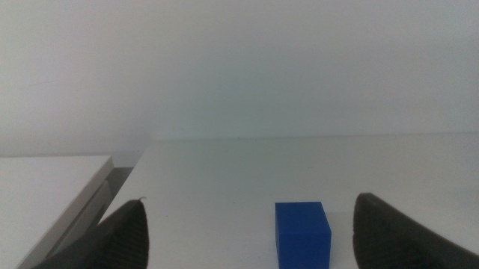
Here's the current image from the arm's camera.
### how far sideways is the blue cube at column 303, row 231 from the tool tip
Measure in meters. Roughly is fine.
right by 0.06 meters

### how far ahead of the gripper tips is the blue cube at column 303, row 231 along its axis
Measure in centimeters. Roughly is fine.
16 centimeters

